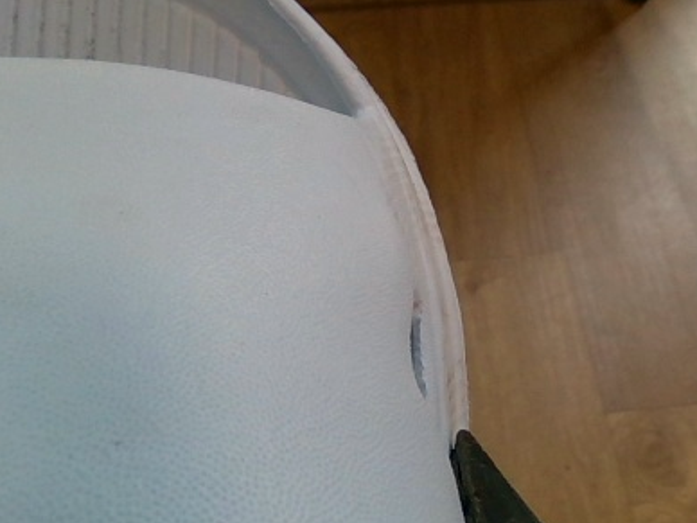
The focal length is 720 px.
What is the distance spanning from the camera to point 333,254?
0.078 metres

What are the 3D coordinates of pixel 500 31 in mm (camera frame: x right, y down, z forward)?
(142, -214, 671)

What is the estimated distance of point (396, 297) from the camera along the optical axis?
0.270 feet

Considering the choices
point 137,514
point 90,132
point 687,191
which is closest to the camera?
point 137,514

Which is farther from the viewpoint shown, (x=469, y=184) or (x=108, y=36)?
(x=469, y=184)

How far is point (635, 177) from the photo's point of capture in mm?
573

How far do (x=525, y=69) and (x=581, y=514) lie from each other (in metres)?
0.392

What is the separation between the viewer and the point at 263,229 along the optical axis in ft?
0.244

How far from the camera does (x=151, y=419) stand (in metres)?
0.060

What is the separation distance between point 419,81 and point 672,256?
0.261m

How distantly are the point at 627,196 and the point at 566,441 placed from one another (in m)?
0.216

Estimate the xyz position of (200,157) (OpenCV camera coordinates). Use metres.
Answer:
(-0.016, -0.011, 0.079)

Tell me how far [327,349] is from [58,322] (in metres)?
0.025

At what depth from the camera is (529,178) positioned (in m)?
0.573

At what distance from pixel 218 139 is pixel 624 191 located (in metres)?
0.540

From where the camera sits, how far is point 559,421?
1.513 feet

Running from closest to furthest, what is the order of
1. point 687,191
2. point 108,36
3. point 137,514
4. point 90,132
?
1. point 137,514
2. point 90,132
3. point 108,36
4. point 687,191

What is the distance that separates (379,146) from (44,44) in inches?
2.36

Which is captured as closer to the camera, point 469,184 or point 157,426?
point 157,426

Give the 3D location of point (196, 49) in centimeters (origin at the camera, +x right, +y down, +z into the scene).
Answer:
(-2.5, -3.5, 12.0)

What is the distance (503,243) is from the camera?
0.540 metres

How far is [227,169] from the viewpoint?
7.8 centimetres

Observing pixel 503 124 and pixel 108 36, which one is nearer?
pixel 108 36
